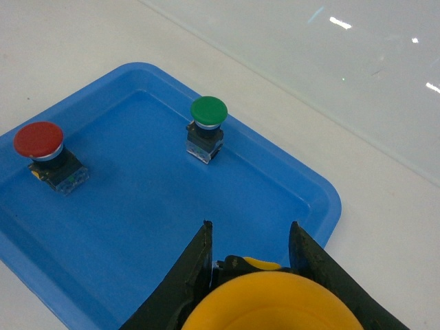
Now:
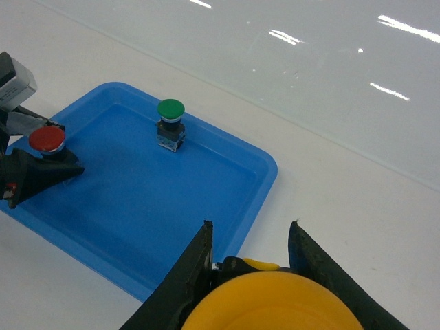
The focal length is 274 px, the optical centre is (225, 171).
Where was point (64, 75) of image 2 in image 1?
[84, 47]
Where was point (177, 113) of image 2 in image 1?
[217, 118]
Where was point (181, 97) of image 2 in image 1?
[223, 90]
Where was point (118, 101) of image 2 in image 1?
[143, 87]
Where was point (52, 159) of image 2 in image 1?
[46, 166]
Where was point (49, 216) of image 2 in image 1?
[34, 240]
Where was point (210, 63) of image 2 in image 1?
[262, 48]
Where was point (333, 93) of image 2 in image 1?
[427, 105]
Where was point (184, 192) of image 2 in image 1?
[213, 223]
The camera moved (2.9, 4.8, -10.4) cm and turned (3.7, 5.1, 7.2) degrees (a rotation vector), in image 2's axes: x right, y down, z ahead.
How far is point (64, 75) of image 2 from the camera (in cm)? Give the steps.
In image 1: (84, 47)
Lens distortion: small
Corrected for the turn = (84, 47) rotated by (-3.7, -5.1, -7.2) degrees = (42, 82)
Disparity in x = 42 − 64 = -22 px
Pixels from centre = 42 − 225 = -183 px
Depth = (focal length × move right − pixels from centre × move ahead) / disparity = (274 × 2.9 − (-183) × (-10.4)) / (-22) = (794.6 − 1903.2) / (-22) = -1108.6 / (-22) = 50.4 cm
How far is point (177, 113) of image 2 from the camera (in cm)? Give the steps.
In image 1: (217, 118)
Lens distortion: small
Corrected for the turn = (217, 118) rotated by (-3.7, -5.1, -7.2) degrees = (187, 139)
Disparity in y = 139 − 113 = 26 px
Pixels from centre = 139 − 171 = -32 px
Depth = (focal length × move down − pixels from centre × move ahead) / disparity = (274 × 4.8 − (-32) × (-10.4)) / 26 = (1315.2 − 332.8) / 26 = 982.4 / 26 = 37.8 cm
